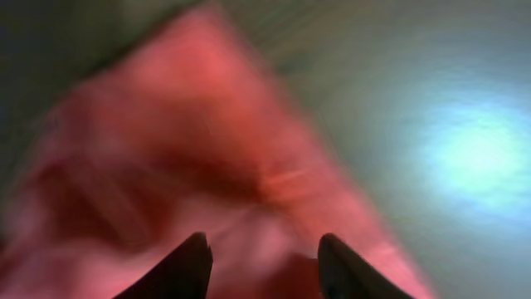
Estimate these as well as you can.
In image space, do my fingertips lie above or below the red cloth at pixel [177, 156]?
In the photo, the fingertips are below the red cloth at pixel [177, 156].
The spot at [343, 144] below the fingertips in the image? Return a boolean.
False.
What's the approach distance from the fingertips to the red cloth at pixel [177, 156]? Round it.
3 cm more.
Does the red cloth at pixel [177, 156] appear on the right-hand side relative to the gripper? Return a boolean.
False
